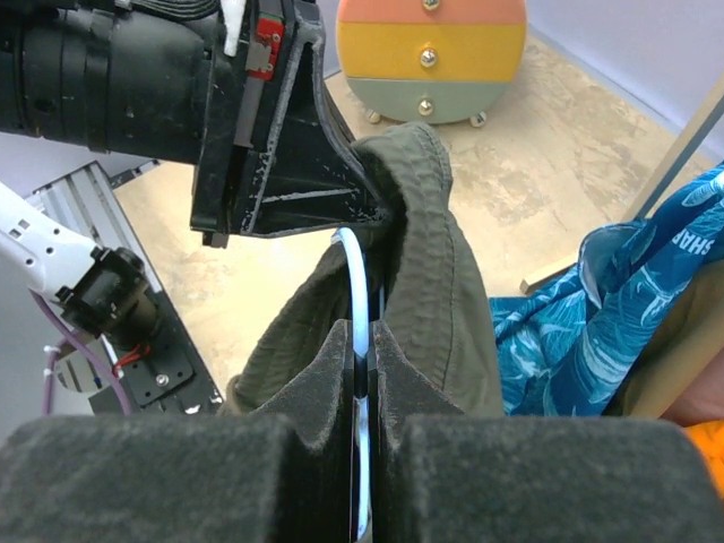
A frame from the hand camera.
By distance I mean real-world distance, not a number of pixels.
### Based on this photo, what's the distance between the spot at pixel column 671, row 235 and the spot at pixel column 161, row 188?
65.4 cm

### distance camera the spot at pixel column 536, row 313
51.6 cm

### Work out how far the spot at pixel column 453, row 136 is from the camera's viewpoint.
71.5 cm

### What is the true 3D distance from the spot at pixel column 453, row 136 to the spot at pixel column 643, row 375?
49.3 cm

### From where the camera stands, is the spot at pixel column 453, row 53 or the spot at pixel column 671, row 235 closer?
the spot at pixel column 671, row 235

